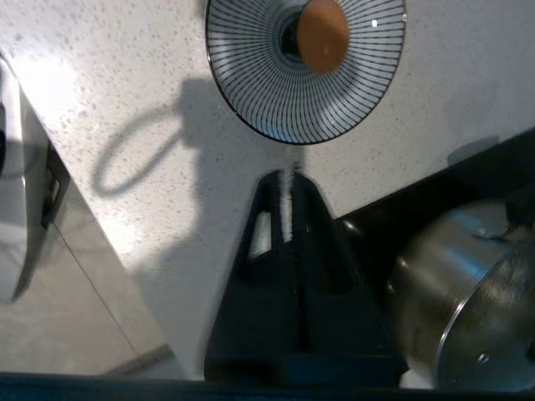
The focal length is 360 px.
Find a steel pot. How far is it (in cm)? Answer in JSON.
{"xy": [470, 263], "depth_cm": 35.8}
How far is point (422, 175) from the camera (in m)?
0.429
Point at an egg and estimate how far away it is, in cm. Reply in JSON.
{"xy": [322, 32], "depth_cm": 29.2}
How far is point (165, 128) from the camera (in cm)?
31.4
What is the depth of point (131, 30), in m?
0.280
